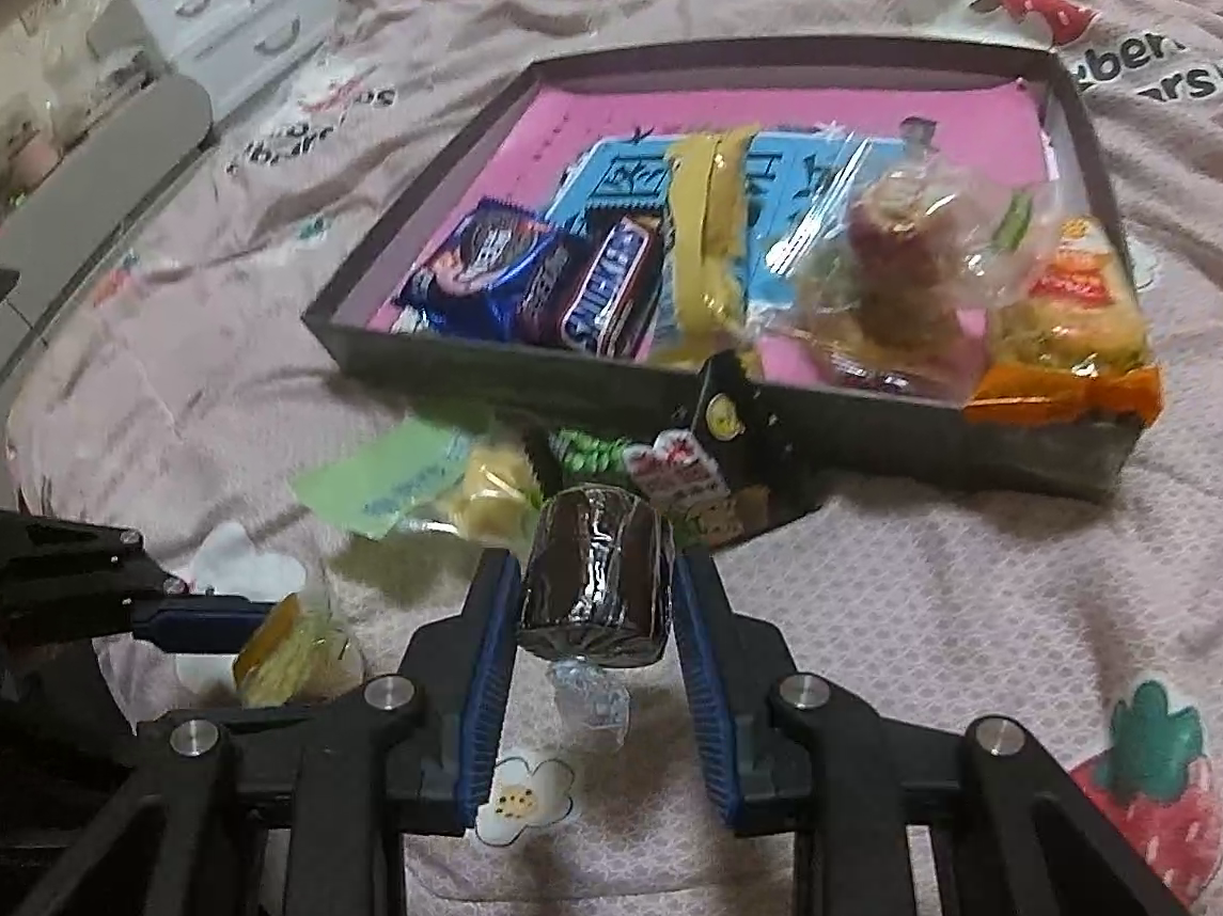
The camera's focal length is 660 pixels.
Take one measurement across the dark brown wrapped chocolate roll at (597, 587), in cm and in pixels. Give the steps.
Physical span ≈ 3.3 cm
Endpoints: (591, 666), (607, 484)
Apparent span = sqrt((607 - 591)^2 + (666 - 484)^2) = 183 px
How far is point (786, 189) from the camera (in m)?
0.257
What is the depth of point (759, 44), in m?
0.303
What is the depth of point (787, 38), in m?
0.294
